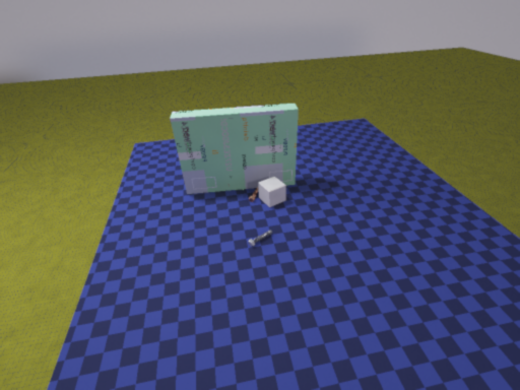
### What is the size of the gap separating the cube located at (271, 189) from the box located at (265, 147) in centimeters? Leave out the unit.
2.0

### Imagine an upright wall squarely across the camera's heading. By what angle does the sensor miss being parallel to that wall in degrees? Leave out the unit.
36

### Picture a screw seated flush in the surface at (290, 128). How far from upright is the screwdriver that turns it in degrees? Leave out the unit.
90

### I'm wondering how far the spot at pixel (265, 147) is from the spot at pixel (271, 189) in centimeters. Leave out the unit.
9.1

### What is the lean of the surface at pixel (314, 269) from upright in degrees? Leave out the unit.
90

